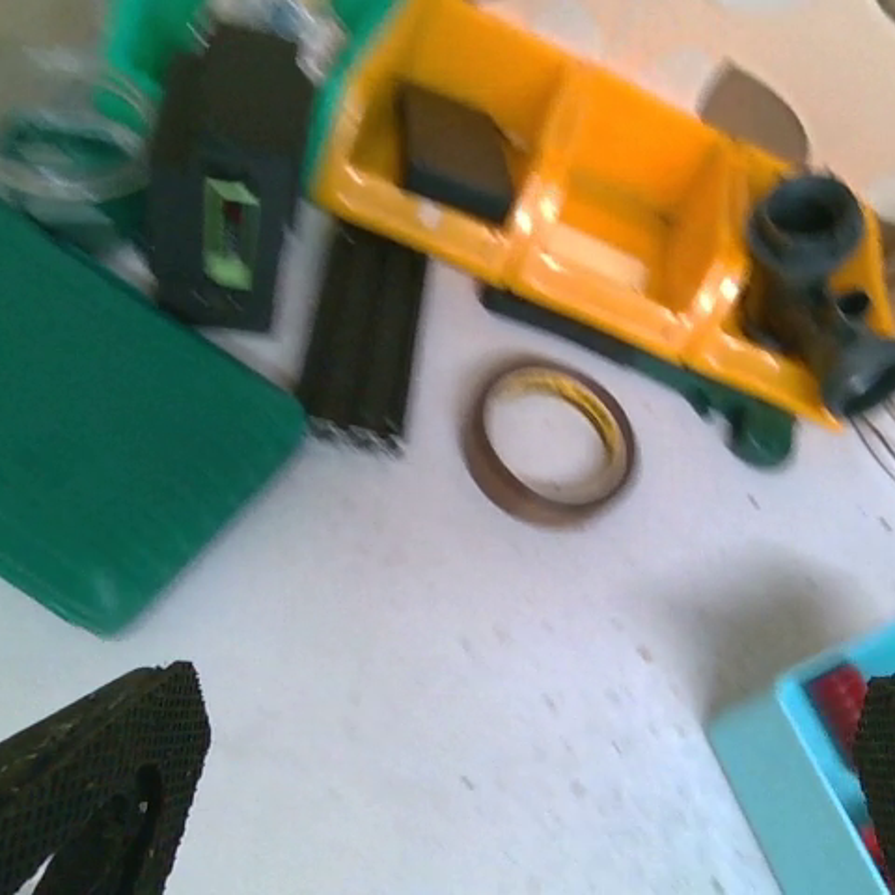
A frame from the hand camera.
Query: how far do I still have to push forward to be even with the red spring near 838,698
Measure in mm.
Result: ~215 millimeters
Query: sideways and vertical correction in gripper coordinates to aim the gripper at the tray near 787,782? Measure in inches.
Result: right: 4.3 inches, down: 7.6 inches
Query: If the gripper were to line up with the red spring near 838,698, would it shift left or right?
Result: right
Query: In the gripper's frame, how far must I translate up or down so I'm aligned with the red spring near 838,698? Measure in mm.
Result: down: 204 millimeters
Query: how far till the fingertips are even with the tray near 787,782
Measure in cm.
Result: ~15.3 centimeters
